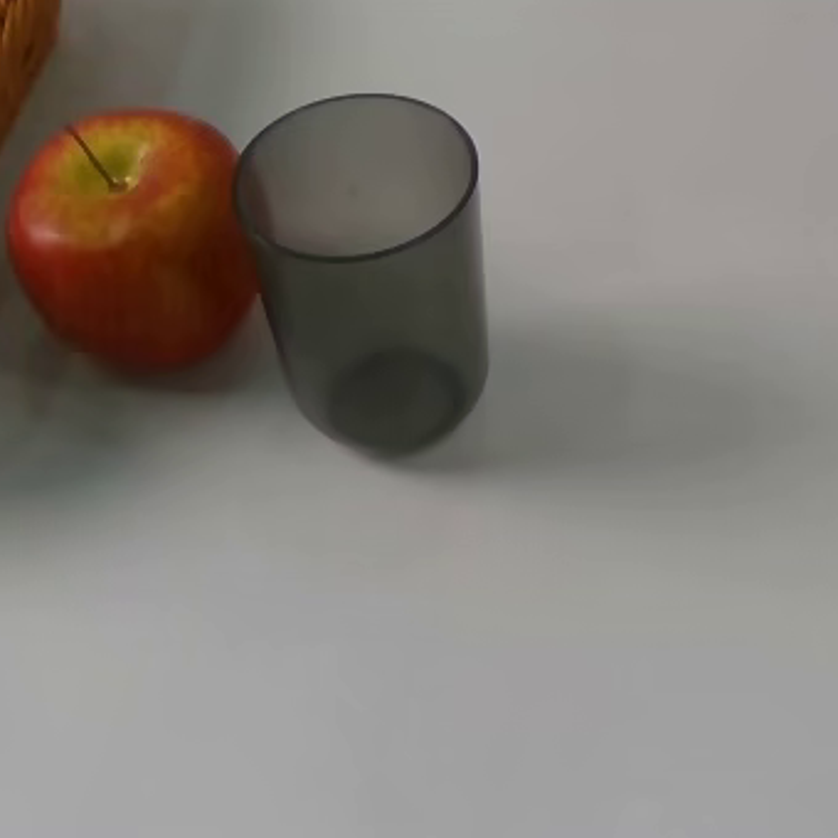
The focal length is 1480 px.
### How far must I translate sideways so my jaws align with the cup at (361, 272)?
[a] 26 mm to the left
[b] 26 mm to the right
[a] 26 mm to the left

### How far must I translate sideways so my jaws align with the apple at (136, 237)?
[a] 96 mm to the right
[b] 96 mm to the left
[b] 96 mm to the left

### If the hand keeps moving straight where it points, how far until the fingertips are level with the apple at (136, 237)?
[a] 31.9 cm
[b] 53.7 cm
[a] 31.9 cm

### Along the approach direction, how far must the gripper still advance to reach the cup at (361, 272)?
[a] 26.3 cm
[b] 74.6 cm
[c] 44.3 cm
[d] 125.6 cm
[a] 26.3 cm

